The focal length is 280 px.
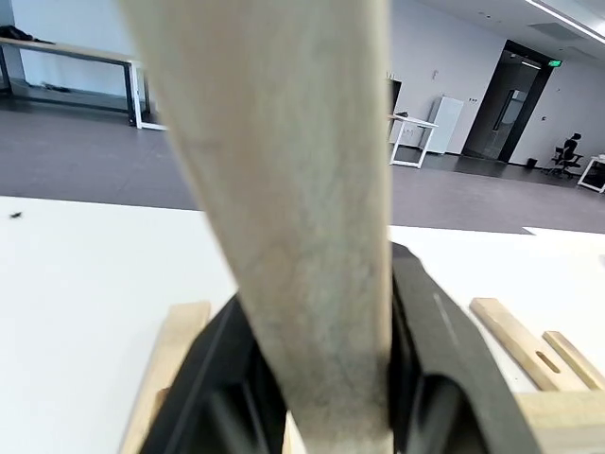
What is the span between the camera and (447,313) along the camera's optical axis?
0.06m

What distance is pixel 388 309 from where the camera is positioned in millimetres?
55

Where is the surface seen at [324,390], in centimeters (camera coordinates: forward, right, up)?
(6.1, 0.3, -3.2)

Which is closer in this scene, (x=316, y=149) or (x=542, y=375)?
(x=316, y=149)

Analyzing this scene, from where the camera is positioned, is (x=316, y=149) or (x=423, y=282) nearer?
(x=316, y=149)

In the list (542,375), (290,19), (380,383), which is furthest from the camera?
(542,375)

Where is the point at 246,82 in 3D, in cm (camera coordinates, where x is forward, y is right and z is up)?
(3.7, -0.8, 2.0)

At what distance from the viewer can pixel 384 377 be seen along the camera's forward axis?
0.06m

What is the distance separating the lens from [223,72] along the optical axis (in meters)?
0.04

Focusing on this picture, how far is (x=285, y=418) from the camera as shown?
0.220 ft

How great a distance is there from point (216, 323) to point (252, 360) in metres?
0.01

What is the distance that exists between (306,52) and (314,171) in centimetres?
1.5

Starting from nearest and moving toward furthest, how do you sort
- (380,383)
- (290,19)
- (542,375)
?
1. (290,19)
2. (380,383)
3. (542,375)

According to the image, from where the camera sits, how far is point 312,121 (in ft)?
0.13

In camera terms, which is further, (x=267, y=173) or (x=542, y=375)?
(x=542, y=375)

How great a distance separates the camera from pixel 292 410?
0.06 m

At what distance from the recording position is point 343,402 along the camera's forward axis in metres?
0.06

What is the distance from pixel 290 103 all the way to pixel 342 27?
0.01 m

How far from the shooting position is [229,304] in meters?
0.07

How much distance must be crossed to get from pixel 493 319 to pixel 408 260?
1.210 feet

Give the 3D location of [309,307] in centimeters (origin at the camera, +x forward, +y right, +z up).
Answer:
(5.4, 0.0, -1.2)
